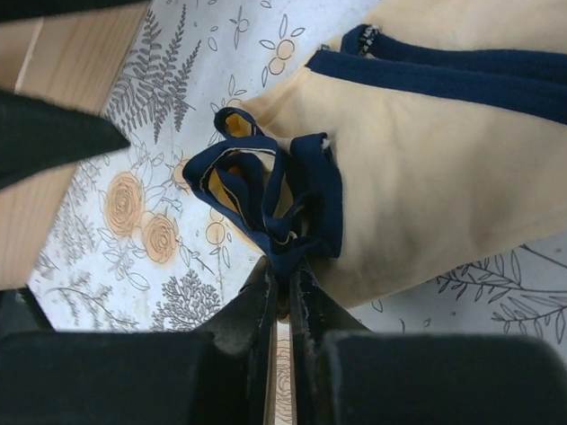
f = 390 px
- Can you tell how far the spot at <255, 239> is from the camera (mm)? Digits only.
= 131
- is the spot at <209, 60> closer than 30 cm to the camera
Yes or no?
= yes
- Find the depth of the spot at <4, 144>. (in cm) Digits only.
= 9.9
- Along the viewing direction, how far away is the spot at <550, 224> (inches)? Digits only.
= 4.1
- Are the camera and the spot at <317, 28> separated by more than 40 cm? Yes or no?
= no
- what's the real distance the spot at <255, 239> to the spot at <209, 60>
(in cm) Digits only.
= 11.6
